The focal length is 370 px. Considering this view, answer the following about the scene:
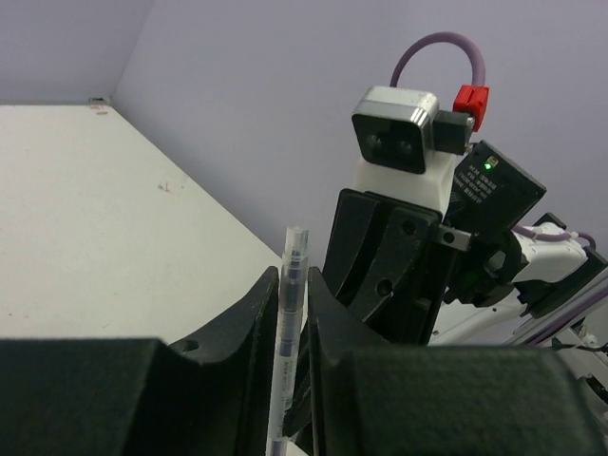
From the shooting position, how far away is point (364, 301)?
0.629ft

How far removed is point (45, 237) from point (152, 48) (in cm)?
52.5

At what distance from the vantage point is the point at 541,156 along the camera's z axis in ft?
2.101

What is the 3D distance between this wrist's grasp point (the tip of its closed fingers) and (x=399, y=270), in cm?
6.9

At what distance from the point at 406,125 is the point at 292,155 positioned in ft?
2.028

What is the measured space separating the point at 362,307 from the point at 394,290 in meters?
0.019

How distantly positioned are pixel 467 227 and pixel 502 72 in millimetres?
502

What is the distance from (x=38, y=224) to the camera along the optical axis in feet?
1.633

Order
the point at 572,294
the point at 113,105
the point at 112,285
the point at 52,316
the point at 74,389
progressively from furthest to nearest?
1. the point at 113,105
2. the point at 112,285
3. the point at 572,294
4. the point at 52,316
5. the point at 74,389

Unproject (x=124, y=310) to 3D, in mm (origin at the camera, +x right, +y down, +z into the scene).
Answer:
(-245, 105, 487)

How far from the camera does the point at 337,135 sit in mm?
745

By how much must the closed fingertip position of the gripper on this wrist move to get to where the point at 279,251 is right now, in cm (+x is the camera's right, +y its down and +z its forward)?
(-6.2, 2.3, 71.2)

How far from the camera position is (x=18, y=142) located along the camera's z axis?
1.910 ft

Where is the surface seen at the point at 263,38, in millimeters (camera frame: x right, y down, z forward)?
(-92, -384, 735)

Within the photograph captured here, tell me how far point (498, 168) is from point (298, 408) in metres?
0.201

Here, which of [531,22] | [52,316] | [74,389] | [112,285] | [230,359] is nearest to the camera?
[74,389]

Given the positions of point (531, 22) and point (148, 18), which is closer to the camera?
point (531, 22)

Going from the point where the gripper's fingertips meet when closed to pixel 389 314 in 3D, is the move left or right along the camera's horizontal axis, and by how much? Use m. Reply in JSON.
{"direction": "right", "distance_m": 0.053}

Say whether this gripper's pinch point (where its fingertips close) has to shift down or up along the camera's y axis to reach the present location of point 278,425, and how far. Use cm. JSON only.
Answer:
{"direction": "down", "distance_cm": 6.1}

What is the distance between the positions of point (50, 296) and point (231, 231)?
14.57 inches

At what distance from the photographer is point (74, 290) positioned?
0.463m

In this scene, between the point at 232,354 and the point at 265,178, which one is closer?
the point at 232,354

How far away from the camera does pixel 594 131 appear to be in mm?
604

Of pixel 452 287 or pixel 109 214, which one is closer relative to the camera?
pixel 452 287

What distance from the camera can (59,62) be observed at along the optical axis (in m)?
0.697

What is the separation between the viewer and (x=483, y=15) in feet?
1.998

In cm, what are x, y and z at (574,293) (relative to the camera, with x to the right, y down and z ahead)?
(33.2, 7.8, 46.0)
